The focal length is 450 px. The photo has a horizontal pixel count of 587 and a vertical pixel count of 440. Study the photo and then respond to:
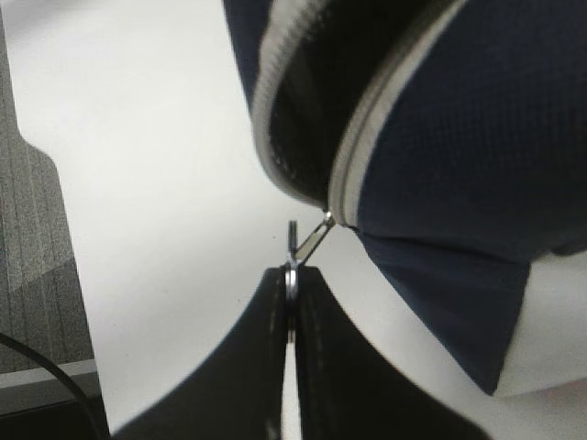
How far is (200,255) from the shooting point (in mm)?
259

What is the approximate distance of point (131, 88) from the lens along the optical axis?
1.113 ft

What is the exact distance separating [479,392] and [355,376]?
0.150 metres

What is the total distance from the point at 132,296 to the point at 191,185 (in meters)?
0.074

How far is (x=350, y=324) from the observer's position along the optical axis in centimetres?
8.9

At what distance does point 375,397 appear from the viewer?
6.5 centimetres

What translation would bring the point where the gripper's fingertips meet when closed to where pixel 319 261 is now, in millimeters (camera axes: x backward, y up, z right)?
(-117, -6, 14)

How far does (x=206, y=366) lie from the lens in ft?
0.245

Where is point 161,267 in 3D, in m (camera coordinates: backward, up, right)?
(-0.262, -0.037, -0.078)

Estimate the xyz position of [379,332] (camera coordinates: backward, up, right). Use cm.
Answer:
(-21.5, -6.1, 4.0)

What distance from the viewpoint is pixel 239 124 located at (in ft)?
0.967

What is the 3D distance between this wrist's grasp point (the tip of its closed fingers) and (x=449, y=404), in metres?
0.116

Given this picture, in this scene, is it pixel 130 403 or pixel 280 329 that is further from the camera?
pixel 130 403

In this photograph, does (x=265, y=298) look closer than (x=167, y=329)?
Yes

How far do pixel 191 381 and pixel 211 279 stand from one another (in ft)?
0.600

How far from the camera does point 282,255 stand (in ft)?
0.804

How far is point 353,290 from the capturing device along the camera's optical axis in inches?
8.93

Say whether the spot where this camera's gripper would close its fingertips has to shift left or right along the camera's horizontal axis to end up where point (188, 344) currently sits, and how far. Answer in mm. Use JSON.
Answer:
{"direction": "left", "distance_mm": 55}

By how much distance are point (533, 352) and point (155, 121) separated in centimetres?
26.4

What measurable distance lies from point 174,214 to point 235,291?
2.65 inches

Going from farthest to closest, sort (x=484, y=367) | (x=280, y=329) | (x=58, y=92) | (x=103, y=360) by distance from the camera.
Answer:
(x=58, y=92), (x=103, y=360), (x=484, y=367), (x=280, y=329)

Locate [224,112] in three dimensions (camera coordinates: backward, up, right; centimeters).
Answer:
(-30.4, 6.1, -4.8)

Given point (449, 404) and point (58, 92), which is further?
point (58, 92)

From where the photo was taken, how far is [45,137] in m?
0.339

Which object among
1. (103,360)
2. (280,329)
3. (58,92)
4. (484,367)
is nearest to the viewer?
(280,329)

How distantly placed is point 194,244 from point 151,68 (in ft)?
0.518

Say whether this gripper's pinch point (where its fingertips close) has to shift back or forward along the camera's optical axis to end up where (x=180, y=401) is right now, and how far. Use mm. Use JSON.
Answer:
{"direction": "back", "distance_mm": 57}
